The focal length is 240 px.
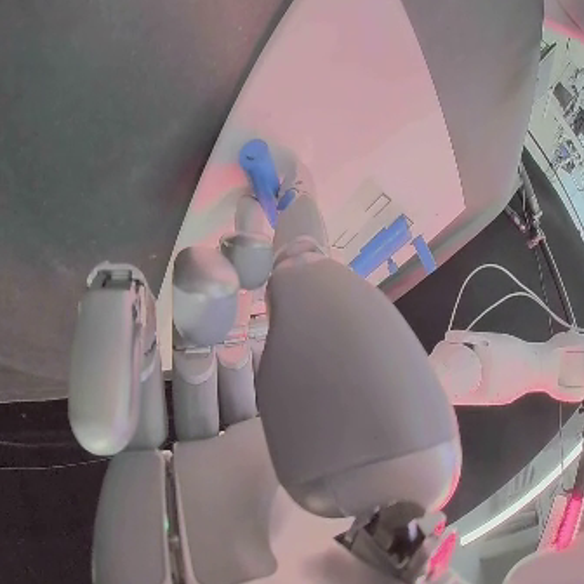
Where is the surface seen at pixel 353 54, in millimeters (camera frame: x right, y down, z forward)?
(27, -83, 80)

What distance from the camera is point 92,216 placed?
0.289ft

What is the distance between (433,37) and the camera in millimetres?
81

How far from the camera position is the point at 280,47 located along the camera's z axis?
69 millimetres

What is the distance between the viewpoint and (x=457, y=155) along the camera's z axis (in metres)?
0.183

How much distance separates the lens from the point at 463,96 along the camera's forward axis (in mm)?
123

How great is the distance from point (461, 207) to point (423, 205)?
145mm

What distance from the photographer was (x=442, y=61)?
0.094 m

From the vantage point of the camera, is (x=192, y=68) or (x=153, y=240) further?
(x=153, y=240)

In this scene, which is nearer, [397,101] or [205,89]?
[205,89]

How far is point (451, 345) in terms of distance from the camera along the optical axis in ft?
1.178

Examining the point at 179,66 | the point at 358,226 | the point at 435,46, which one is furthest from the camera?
the point at 358,226

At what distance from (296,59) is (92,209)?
0.107 meters

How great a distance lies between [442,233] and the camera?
370 millimetres

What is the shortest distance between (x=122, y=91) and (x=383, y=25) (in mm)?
108

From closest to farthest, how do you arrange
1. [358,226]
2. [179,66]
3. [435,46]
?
[179,66] < [435,46] < [358,226]

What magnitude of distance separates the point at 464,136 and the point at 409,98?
109 mm

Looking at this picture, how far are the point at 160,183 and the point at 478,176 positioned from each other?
0.366 metres

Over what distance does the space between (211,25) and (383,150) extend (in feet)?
0.401

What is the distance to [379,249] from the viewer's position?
8.05 inches

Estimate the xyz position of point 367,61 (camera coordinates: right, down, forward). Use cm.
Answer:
(3.5, -8.5, 8.4)

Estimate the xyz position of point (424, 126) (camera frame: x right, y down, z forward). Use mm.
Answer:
(95, -93, 134)

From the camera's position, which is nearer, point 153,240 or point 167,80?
point 167,80
